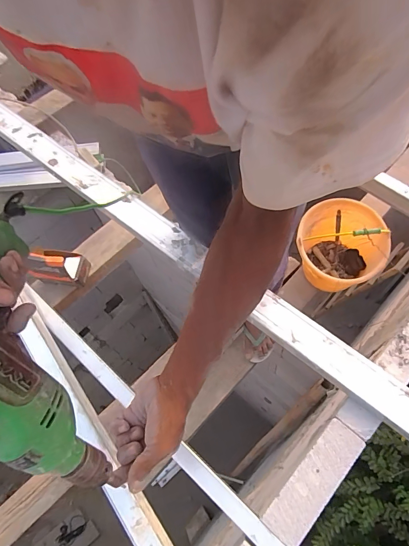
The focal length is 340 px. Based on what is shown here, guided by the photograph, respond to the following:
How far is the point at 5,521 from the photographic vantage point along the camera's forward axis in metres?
0.982

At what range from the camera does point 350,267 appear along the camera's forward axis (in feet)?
3.967

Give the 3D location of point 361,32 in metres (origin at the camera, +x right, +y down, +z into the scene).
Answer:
(0.066, -0.098, 0.150)

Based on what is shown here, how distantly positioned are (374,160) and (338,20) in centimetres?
14.4

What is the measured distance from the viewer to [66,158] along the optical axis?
1.014 metres

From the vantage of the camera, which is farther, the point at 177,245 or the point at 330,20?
the point at 177,245

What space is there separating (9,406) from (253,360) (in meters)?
0.932

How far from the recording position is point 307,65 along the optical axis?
17.3 centimetres

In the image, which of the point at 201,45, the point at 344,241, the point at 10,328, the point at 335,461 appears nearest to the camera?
the point at 201,45

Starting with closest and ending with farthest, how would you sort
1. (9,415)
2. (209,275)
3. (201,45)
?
(201,45) < (9,415) < (209,275)

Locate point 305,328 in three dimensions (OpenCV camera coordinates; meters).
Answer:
(0.212, 0.118, 0.692)

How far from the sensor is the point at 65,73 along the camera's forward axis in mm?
309

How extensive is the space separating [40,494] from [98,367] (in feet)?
2.054

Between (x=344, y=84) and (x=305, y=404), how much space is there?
140.4 cm

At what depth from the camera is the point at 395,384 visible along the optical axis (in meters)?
0.615

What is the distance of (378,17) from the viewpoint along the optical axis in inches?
5.67

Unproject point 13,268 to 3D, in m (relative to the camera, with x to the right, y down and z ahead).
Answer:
(-0.181, -0.001, 0.355)

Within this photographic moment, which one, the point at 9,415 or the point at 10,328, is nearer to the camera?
the point at 9,415

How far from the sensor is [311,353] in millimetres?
666

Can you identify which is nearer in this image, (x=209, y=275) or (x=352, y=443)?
(x=209, y=275)

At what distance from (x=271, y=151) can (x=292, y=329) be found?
49.5cm

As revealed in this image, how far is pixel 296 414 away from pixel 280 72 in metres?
1.510

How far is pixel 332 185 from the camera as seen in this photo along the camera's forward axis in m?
0.293
